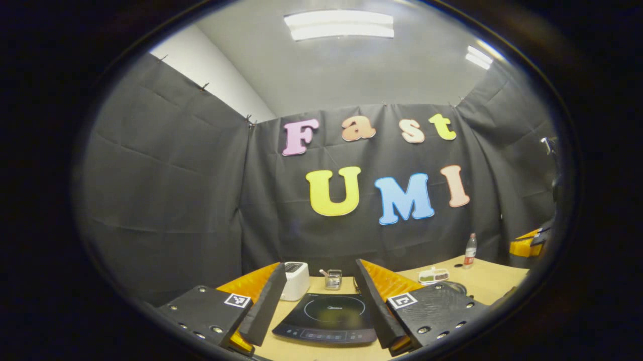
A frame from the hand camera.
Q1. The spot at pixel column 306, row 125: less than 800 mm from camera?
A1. No

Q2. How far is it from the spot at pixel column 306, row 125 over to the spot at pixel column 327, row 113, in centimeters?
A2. My estimate is 22.1 cm.

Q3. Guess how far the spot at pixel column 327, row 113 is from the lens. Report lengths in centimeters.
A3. Approximately 125.7 cm.

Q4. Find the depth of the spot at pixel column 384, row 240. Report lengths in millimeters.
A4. Around 880 mm.

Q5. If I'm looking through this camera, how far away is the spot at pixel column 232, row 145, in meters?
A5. Approximately 1.127 m.

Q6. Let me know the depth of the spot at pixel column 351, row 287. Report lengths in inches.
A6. Depth: 27.2 in.

